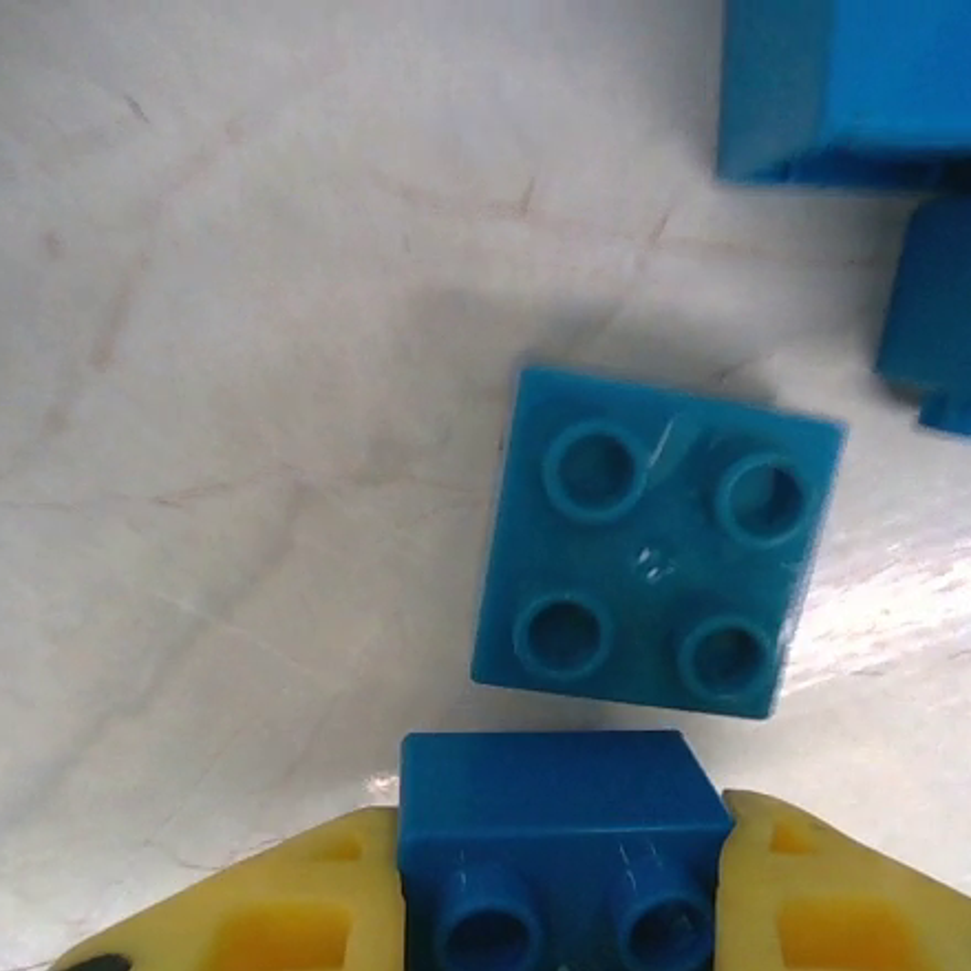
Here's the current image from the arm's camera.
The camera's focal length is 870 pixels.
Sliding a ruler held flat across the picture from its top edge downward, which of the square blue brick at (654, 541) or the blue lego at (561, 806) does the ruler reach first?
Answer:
the square blue brick
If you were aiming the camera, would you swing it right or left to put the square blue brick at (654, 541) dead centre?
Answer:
right
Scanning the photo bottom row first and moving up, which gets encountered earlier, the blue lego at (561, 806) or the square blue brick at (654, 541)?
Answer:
the blue lego
